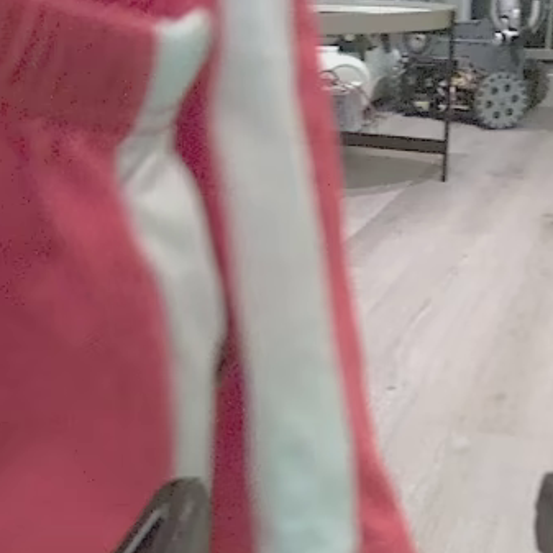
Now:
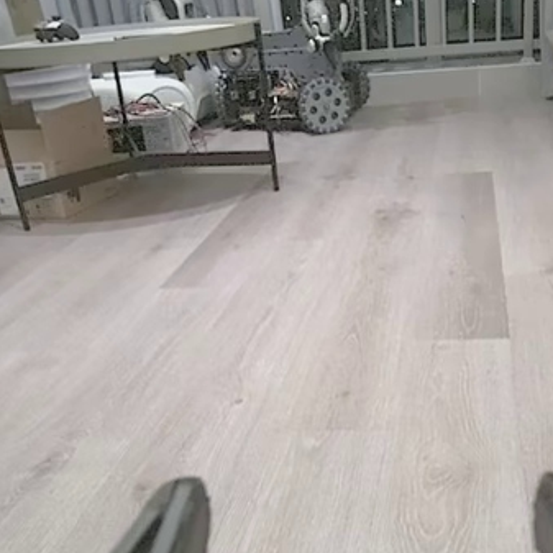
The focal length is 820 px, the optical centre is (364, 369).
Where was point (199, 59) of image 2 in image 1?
[382, 41]
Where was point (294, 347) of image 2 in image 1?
[449, 342]
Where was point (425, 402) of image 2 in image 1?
out of view
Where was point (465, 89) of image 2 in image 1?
out of view
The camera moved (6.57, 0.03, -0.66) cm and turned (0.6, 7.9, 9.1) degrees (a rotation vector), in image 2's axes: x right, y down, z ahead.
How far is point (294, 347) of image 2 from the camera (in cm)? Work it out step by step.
Match in image 1: (449, 342)
Lens distortion: small
Corrected for the turn = (449, 342) rotated by (-0.6, -7.9, -9.1) degrees = (331, 347)
Shift in x = 331 - 294 = 37 px
Pixels from centre = 331 - 364 = -33 px
Depth = (focal length * move right - pixels from centre * move ahead) / shift = (820 * 6.57 - (-33) * (-0.66)) / 37 = (5387.4 - 21.78) / 37 = 5365.62 / 37 = 145.0 cm
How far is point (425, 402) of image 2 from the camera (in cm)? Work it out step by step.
Match in image 1: out of view, so can't triangulate
Depth ≈ 121.4 cm
